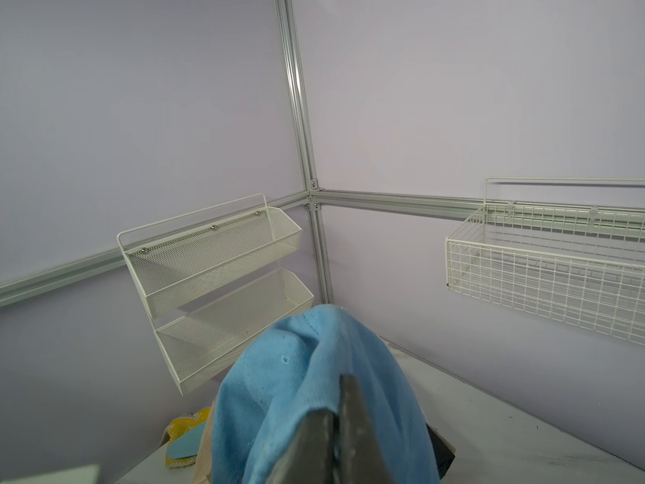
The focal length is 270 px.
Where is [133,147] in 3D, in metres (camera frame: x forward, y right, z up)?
(0.531, -0.362, 0.169)

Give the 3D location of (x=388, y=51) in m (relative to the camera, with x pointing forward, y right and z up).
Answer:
(0.517, 0.130, 0.347)

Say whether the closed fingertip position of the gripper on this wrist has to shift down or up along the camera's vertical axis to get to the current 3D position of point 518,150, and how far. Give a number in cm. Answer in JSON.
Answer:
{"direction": "up", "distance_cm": 18.3}

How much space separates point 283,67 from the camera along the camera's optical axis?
71.3 centimetres

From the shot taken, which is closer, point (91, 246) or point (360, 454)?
point (360, 454)

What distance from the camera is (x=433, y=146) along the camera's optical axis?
511 mm

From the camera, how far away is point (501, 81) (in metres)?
0.399

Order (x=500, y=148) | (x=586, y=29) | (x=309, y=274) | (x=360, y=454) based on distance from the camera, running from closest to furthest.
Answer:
(x=360, y=454) → (x=586, y=29) → (x=500, y=148) → (x=309, y=274)

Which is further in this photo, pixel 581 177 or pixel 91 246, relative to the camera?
pixel 91 246

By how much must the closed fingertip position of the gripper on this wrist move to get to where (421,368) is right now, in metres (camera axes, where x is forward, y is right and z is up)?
(0.570, 0.240, -0.243)

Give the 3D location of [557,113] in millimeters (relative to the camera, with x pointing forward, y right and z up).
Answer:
(362, 331, 169)

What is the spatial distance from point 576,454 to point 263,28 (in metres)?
1.031

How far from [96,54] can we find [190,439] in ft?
2.313

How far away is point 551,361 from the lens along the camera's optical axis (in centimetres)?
48.4

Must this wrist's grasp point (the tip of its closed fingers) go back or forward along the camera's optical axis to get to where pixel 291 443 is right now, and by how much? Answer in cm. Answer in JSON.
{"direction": "back", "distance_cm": 2.1}

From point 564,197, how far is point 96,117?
0.780m

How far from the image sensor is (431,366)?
0.667 m

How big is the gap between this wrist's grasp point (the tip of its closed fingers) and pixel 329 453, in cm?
3.1

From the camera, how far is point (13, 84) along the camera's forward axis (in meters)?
0.424

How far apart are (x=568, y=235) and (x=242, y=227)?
0.639 meters

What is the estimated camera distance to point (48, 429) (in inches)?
20.30

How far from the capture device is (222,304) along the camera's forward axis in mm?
674

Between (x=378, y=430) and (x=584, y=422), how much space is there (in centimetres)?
63.4

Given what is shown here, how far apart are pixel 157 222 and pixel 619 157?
764mm

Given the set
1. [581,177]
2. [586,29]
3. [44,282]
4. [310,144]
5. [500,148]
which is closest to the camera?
[586,29]

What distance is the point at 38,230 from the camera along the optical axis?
468 millimetres

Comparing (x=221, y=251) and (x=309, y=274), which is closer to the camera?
(x=221, y=251)
